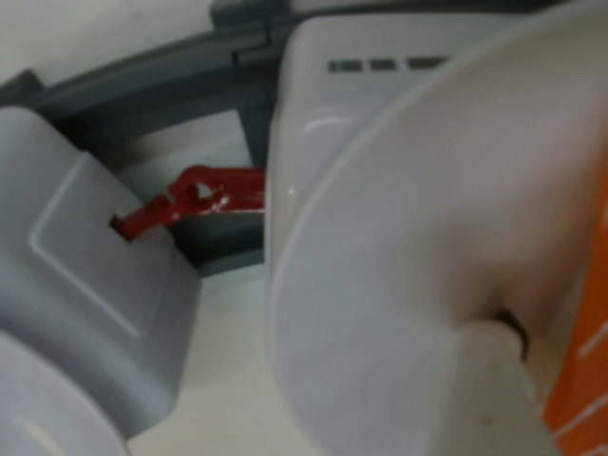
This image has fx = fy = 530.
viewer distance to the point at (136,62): 0.13 m
